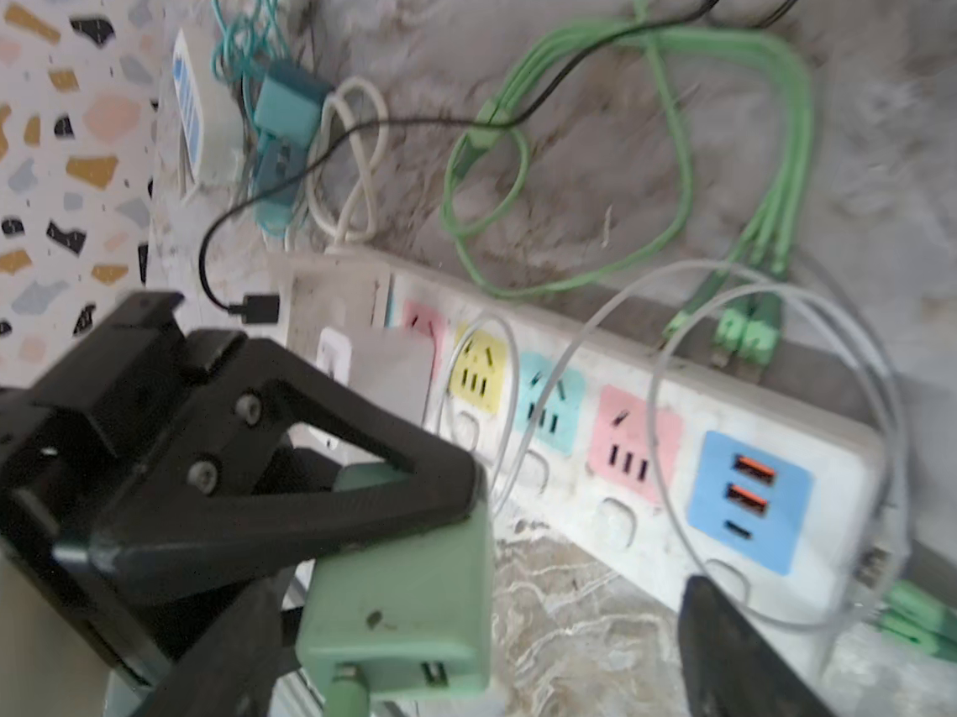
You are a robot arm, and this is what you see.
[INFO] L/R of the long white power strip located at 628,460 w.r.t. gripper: right
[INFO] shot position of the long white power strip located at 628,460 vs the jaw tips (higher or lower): higher
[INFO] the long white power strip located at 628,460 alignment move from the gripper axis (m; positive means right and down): (0.06, 0.06)
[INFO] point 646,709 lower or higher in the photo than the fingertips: lower
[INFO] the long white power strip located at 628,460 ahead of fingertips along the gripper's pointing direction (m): 0.10
